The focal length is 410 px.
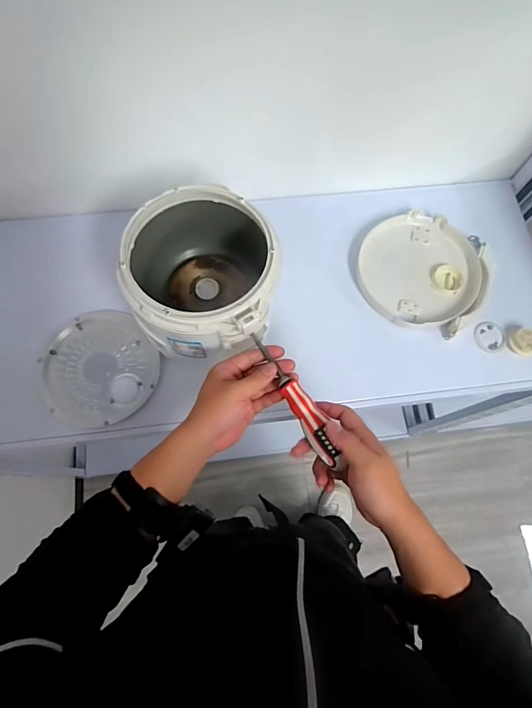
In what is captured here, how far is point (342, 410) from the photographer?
18.46 inches

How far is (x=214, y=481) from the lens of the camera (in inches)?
61.11

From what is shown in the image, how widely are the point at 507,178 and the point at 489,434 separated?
1083mm

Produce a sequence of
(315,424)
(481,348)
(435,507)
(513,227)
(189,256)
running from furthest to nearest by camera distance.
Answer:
1. (435,507)
2. (513,227)
3. (481,348)
4. (189,256)
5. (315,424)

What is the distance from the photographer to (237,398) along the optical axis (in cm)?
45.2

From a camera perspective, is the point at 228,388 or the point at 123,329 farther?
the point at 123,329

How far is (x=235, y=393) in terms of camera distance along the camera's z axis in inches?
17.78

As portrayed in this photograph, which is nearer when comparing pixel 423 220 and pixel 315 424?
pixel 315 424

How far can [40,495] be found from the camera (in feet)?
3.456

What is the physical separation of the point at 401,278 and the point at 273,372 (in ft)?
1.172

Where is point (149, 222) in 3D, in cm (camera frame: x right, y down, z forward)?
(-15.2, -17.2, 53.4)

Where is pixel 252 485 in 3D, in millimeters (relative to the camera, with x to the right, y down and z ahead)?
(-52, 500, 1547)

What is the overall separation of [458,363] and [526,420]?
112.4cm

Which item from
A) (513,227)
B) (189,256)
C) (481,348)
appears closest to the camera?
(189,256)

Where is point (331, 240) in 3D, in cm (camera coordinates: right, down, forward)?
(12.3, -21.4, 76.8)

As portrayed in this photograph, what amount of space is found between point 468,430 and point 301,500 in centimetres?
69.7

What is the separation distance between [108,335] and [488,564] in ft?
5.100

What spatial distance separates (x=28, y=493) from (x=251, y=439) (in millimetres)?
761

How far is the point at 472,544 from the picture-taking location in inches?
59.25

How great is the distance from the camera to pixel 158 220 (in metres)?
0.551

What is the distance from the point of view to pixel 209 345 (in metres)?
0.515

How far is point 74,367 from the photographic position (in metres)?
0.642

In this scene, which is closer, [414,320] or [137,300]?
[137,300]
